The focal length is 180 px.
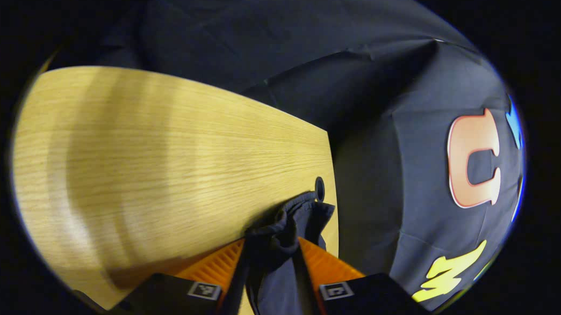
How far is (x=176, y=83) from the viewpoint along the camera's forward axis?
9.9cm

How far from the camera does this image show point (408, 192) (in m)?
0.31

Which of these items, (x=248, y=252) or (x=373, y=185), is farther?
(x=373, y=185)

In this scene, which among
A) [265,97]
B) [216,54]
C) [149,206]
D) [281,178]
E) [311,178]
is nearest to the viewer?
[149,206]

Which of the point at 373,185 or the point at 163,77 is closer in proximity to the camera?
the point at 163,77

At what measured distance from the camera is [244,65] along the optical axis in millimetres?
393

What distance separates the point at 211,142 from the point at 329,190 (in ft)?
1.03

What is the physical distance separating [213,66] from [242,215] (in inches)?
18.08

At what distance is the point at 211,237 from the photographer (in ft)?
0.34

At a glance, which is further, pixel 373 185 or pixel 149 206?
pixel 373 185

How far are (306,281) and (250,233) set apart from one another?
0.07m

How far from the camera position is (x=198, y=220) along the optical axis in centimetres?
9.8

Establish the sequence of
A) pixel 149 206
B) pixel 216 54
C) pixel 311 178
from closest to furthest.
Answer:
pixel 149 206 → pixel 311 178 → pixel 216 54

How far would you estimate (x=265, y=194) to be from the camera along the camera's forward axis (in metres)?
0.17

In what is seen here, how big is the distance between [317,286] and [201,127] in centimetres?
13.5

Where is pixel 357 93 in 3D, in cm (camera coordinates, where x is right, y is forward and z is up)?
(19.4, 37.8, 18.7)

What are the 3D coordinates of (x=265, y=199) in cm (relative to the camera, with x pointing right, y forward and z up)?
(-1.5, 16.5, -4.8)

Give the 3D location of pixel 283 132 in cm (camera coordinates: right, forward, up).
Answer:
(0.5, 22.3, 3.7)

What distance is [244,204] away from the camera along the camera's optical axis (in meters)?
0.14

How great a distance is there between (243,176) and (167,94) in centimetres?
9.8

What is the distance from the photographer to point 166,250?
7.1 cm

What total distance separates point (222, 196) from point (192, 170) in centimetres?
3.3

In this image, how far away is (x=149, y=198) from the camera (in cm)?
7.3
